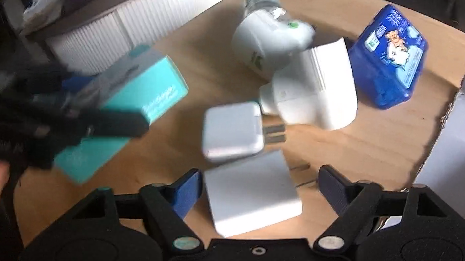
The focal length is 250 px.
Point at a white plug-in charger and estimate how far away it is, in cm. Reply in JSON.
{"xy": [252, 193], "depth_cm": 13.1}
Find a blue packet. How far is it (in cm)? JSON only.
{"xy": [387, 57], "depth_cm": 15.7}
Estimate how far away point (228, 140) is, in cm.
15.3
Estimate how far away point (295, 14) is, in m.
0.285
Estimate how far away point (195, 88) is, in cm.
22.5
